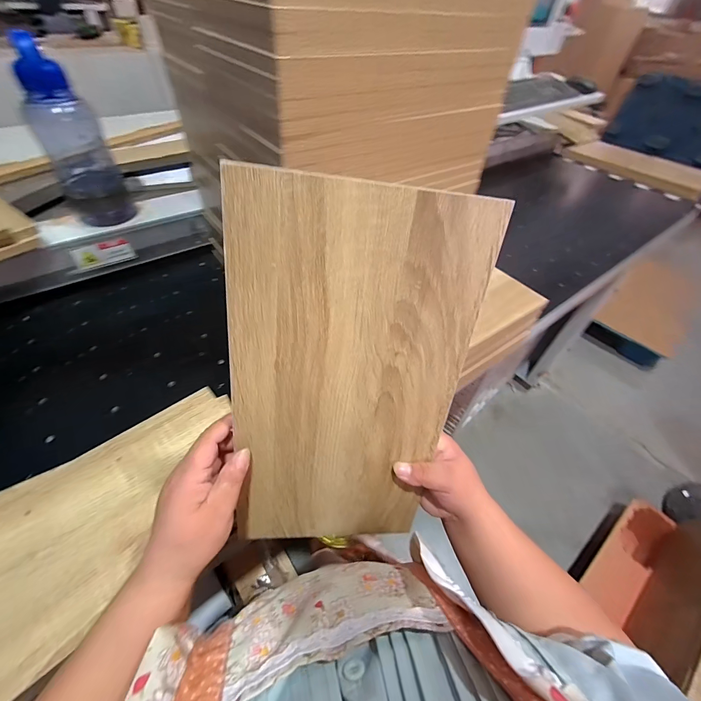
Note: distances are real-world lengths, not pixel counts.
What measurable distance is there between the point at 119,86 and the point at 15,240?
180.4 centimetres

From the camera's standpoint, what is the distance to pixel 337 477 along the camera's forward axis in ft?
1.129

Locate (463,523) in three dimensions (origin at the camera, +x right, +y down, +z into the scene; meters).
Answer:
(0.117, 0.180, 0.347)

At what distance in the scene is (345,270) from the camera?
24.4cm

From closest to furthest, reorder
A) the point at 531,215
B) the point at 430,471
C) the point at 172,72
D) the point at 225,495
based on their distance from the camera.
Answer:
1. the point at 225,495
2. the point at 430,471
3. the point at 172,72
4. the point at 531,215

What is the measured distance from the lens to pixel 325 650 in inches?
8.31

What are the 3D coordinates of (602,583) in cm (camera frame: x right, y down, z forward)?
(86.7, 80.4, 115.2)

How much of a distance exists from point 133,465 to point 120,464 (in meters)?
0.015

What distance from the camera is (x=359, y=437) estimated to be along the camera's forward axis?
32.2 centimetres

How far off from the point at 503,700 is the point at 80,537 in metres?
0.426

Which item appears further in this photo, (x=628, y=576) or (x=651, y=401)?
(x=651, y=401)

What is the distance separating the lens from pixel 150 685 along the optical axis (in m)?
0.195

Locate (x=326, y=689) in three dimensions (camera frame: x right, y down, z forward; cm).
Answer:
(-1.4, 19.9, 19.7)

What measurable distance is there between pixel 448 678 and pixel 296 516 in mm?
205

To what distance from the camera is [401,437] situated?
327 millimetres

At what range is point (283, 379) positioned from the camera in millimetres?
282

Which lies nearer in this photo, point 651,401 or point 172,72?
point 172,72

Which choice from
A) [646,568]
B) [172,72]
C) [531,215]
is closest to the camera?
[172,72]

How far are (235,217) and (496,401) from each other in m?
1.654

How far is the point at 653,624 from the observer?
2.651 feet

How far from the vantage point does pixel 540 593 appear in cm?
31.2

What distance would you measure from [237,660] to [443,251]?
31.3cm

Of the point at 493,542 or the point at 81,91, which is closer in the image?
the point at 493,542
